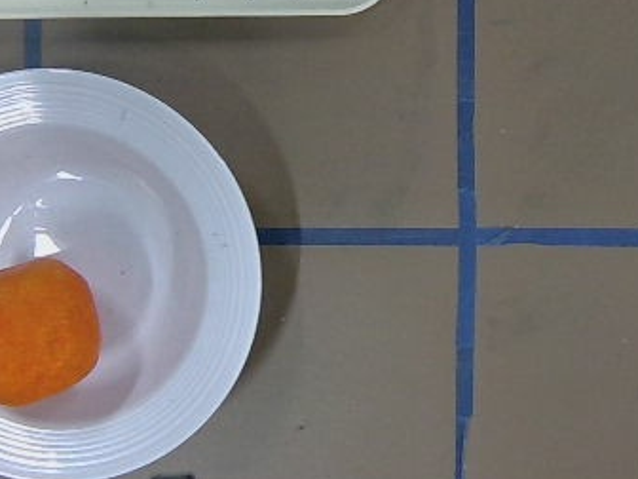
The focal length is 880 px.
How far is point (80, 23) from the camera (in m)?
0.500
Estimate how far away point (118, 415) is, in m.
0.487
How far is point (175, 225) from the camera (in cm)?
49.1
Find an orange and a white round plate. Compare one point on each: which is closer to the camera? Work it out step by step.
Orange: at (21, 322), depth ≈ 44.1 cm
White round plate: at (69, 166), depth ≈ 49.1 cm
Depths: 44.1 < 49.1
Closer to the camera: orange
